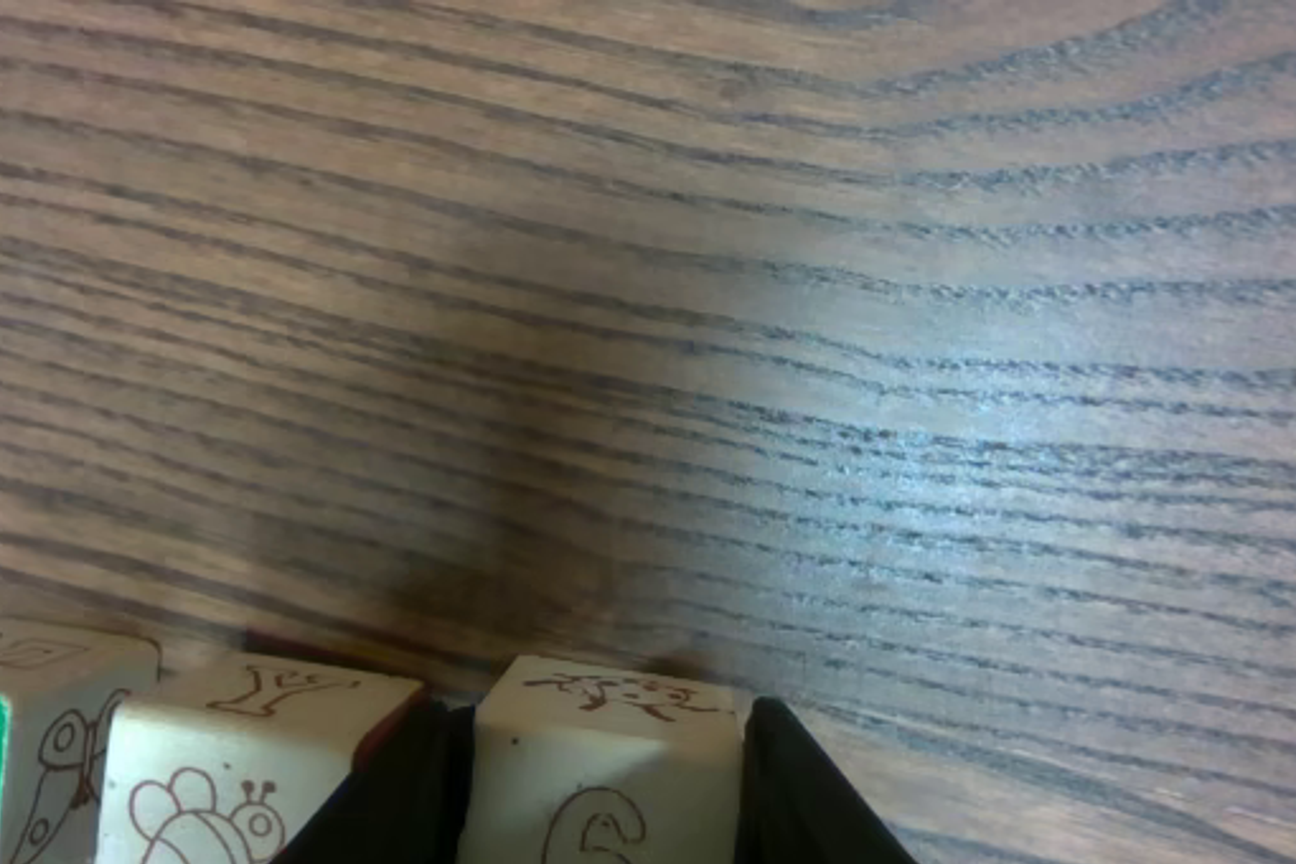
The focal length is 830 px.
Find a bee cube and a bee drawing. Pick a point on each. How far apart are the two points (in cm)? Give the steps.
Bee cube: at (608, 745), depth ≈ 8.7 cm
Bee drawing: at (212, 847), depth ≈ 9.5 cm
Offset in the image plane ≈ 4.8 cm
Depth offset = 9.5 − 8.7 = 0.8 cm
Total distance = √(offset in the image plane² + depth offset²) = √(4.8² + 0.8²) = 4.9 cm
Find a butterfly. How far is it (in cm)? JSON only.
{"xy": [77, 735], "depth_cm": 11.1}
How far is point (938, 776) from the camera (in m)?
0.114
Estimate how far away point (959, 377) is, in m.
0.114
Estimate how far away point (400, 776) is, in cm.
7.4
